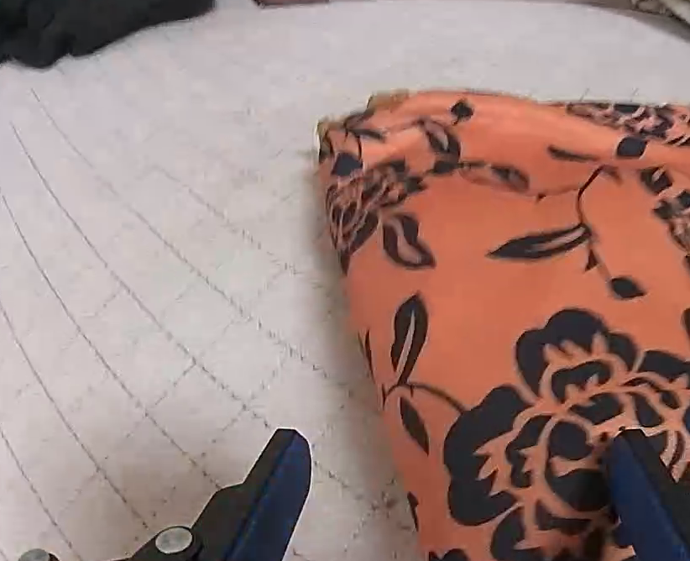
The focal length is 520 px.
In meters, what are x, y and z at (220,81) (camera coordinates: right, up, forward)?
(-0.109, 0.163, 0.398)

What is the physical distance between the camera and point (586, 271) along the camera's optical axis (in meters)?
0.15

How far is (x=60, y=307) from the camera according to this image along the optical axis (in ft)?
0.85

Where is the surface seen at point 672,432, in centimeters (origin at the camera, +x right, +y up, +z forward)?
(8.4, -4.0, 11.0)

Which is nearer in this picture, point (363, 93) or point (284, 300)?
point (284, 300)

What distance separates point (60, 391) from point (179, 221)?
12.0cm

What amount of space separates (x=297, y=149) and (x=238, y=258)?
0.316 feet

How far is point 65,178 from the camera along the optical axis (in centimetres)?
33.3

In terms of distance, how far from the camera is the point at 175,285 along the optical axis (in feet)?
0.86

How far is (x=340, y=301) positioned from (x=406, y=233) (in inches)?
3.09

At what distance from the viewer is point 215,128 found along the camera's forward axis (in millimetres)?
353

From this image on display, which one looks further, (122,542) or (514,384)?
(122,542)

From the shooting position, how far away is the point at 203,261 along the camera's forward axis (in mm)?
272

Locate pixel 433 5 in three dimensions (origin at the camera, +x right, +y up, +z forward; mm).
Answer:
(83, 301, 499)

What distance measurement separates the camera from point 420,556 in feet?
0.56

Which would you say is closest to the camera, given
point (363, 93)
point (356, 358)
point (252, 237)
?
point (356, 358)

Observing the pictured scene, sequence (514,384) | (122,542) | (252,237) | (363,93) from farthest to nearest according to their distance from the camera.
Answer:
(363,93)
(252,237)
(122,542)
(514,384)

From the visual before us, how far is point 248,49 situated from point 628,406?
17.05 inches

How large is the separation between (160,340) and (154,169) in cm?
13.9

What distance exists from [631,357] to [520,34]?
0.41 m

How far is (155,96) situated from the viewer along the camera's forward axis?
0.39 m

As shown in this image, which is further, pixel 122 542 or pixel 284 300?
pixel 284 300

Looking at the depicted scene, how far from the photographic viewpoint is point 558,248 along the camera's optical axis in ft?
0.51
